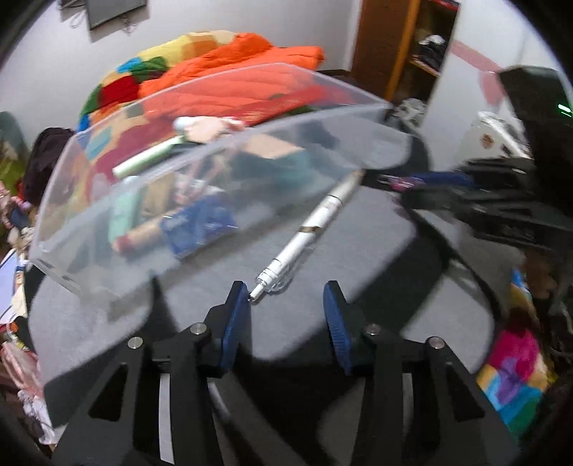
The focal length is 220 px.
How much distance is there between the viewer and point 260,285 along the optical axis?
0.125 m

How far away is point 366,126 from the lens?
0.149 meters

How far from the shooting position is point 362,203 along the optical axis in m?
0.173

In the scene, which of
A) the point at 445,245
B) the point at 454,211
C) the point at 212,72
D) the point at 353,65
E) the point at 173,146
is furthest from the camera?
the point at 353,65

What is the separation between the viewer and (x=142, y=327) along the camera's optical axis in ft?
0.358

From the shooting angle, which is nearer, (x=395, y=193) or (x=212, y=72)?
(x=395, y=193)

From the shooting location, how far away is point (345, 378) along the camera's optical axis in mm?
97

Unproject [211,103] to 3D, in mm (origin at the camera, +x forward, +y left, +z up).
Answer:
(205, 84, 142)

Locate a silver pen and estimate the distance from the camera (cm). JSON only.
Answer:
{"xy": [312, 229], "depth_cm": 14.6}

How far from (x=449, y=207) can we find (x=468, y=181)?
0.047 m

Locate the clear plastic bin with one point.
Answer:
(143, 229)

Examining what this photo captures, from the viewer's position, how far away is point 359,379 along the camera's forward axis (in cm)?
9.6

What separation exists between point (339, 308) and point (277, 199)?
3.52 inches

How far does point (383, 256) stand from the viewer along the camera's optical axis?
144 millimetres

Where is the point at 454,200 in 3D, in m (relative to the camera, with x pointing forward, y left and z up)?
(0.114, -0.111, 0.020)

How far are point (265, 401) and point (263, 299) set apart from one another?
6.1 cm

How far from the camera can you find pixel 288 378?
0.098 metres

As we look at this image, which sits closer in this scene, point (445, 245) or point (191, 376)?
point (191, 376)

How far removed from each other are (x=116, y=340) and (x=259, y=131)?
6.22 inches
